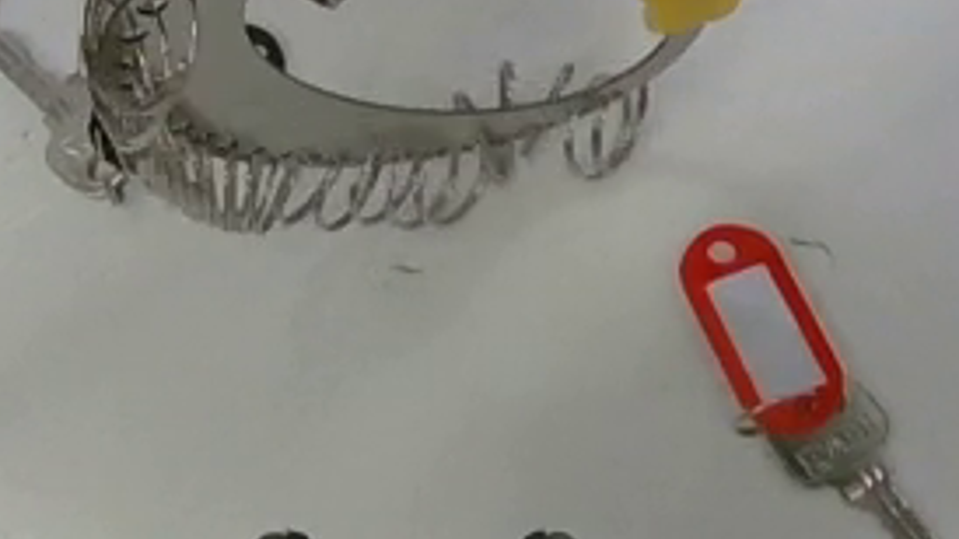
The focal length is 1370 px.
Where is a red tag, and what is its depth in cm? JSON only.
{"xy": [764, 330], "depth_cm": 28.5}
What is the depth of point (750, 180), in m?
0.296
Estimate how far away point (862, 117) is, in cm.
29.9
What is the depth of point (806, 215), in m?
0.293
